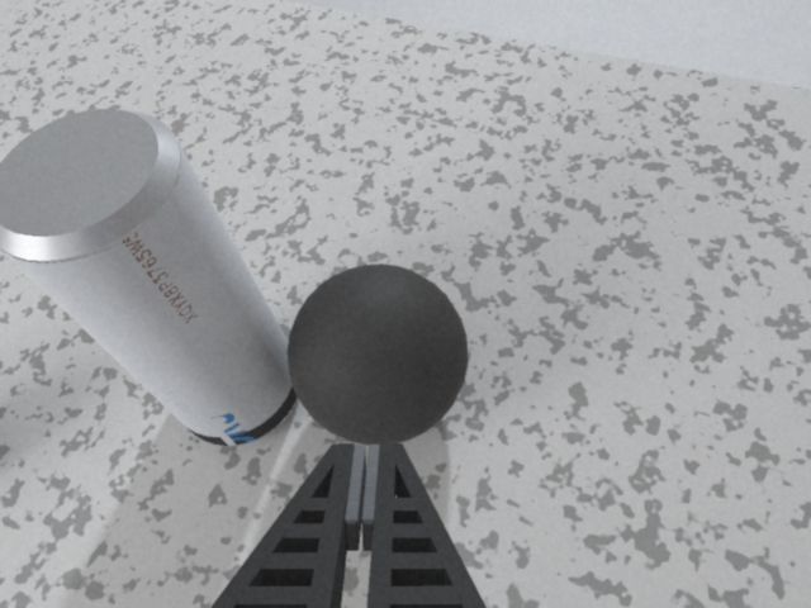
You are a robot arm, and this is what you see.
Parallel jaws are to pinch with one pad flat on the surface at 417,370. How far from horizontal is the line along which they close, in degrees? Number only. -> 40
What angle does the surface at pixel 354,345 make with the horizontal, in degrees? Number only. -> 23
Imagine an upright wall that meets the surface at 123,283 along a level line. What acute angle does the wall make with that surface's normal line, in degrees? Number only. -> 90
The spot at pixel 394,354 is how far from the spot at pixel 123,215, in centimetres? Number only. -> 9.2
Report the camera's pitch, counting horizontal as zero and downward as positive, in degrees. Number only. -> 57
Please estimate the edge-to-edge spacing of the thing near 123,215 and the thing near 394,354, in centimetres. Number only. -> 0.4
